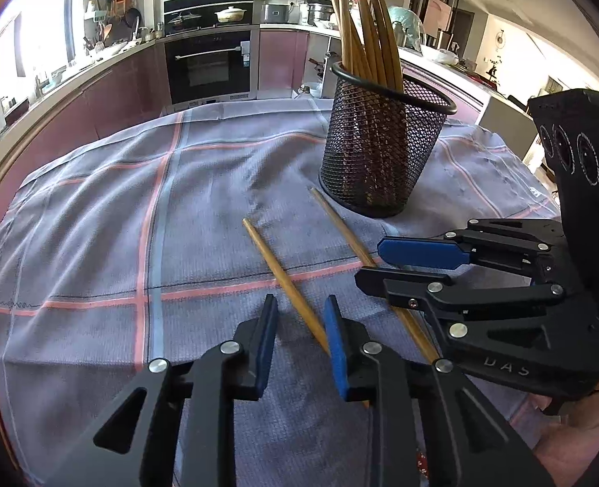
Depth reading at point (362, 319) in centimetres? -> 12.8 cm
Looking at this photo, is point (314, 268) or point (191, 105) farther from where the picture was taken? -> Point (191, 105)
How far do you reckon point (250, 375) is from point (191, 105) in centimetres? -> 245.0 cm
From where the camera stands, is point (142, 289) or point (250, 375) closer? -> Point (250, 375)
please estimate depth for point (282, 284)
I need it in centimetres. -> 13.7 cm
